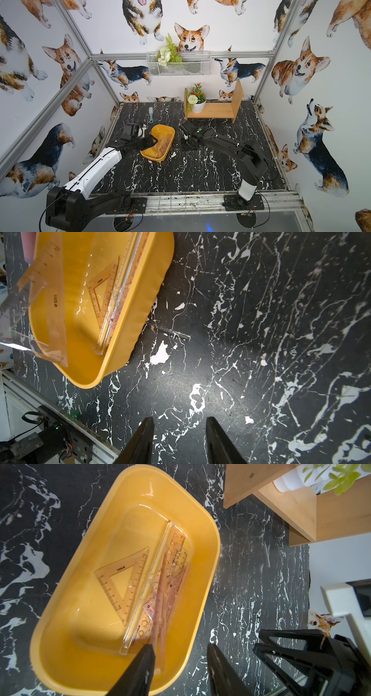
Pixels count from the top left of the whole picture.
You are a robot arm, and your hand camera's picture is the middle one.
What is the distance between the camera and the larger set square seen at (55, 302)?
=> approximately 207mm
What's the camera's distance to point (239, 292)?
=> approximately 158mm
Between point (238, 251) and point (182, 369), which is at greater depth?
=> point (182, 369)
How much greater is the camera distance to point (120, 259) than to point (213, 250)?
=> approximately 41mm
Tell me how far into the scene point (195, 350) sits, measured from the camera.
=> approximately 188mm
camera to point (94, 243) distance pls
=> approximately 214mm
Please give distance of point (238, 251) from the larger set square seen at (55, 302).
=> approximately 276mm
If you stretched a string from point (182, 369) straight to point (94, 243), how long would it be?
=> approximately 241mm
